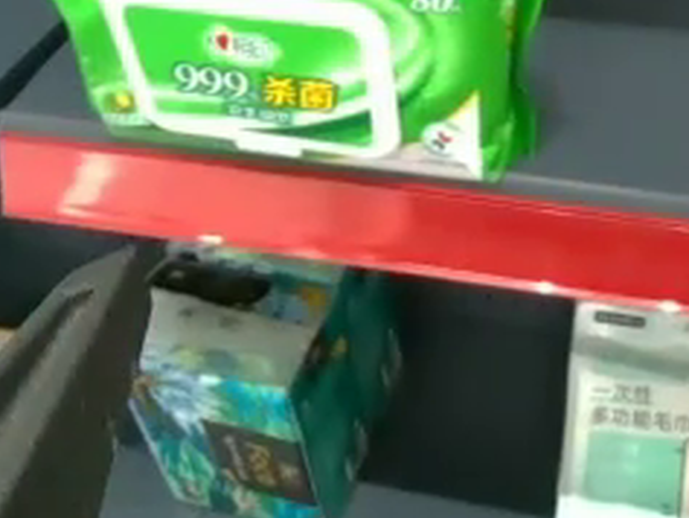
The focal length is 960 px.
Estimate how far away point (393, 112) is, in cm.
35.6
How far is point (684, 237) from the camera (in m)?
0.37
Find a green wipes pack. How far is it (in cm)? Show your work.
Position in the image: (303, 10)
Opposite edges: (60, 7), (533, 31)
Apparent size = sqrt((533 - 60)**2 + (31 - 7)**2) = 474 px
Real size ~ 17.5 cm
Depth = focal length * real size / apparent size = 960 * 17.5 / 474 = 35.4 cm
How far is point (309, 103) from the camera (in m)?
0.36
